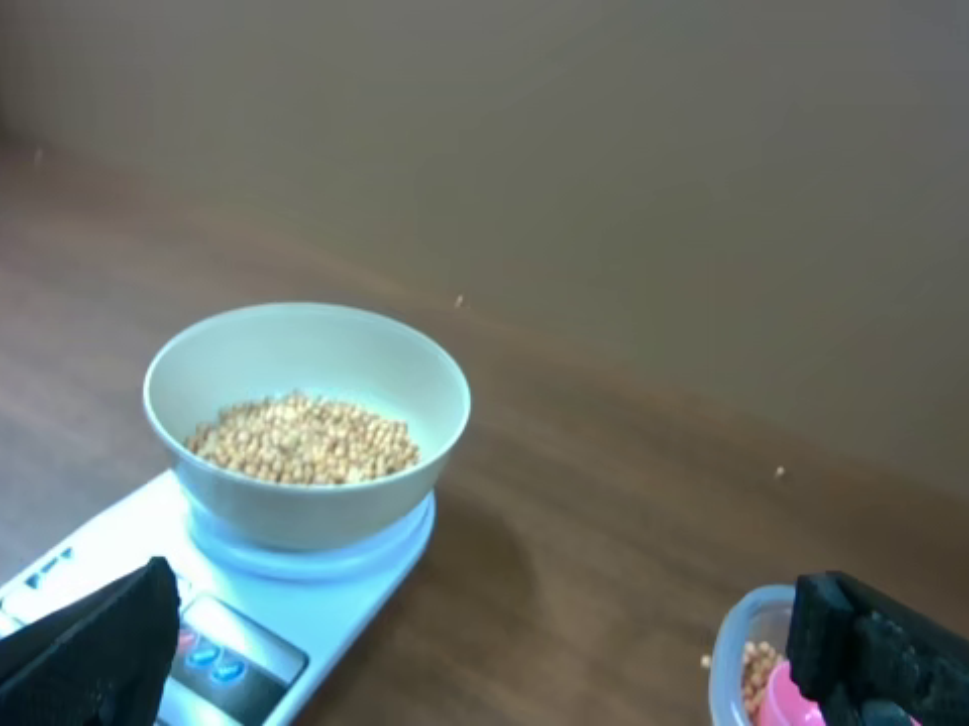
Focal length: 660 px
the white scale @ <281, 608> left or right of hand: left
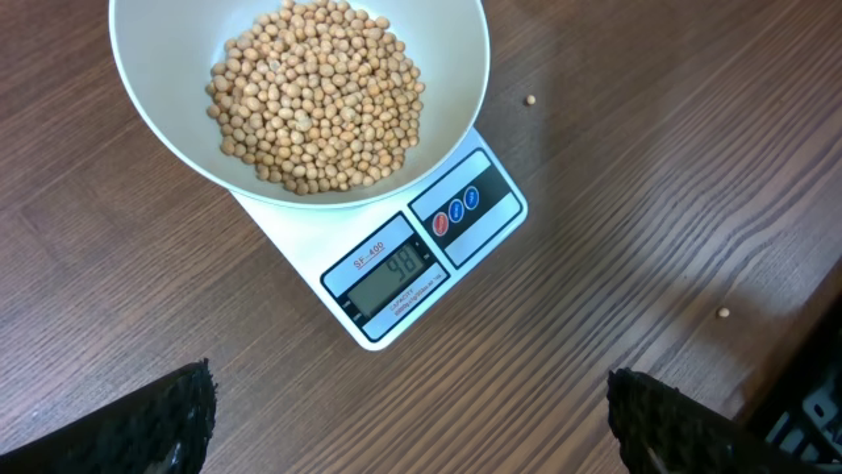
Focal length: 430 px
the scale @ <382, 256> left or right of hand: left
